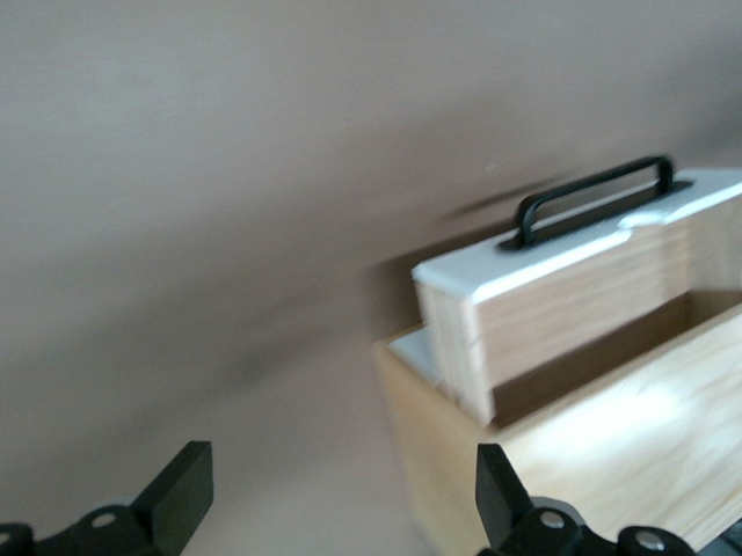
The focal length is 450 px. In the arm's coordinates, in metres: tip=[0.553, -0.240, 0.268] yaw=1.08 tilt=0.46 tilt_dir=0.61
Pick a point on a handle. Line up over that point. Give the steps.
Handle: at (529, 205)
Spot straight below the gripper: (239, 272)
Offset right in the picture ≈ 0.206 m
Offset up in the picture ≈ 0.062 m
Picture right, in the arm's axes = (cos(yaw), sin(yaw)) = (cos(1.08), sin(1.08)) = (0.471, 0.882)
Picture up, in the arm's axes = (-sin(yaw), cos(yaw)) = (-0.882, 0.471)
Move = offset right × picture right + offset up × picture up = 0.206 × (0.471, 0.882) + 0.062 × (-0.882, 0.471) = (0.042, 0.211) m
Target = tip + move = (0.553, -0.240) + (0.042, 0.211) = (0.595, -0.029) m
Distance to move = √(0.042² + 0.211²) = 0.215 m
Lined up before moving (within 0.02 m)? 0.215 ≥ 0.02, so no
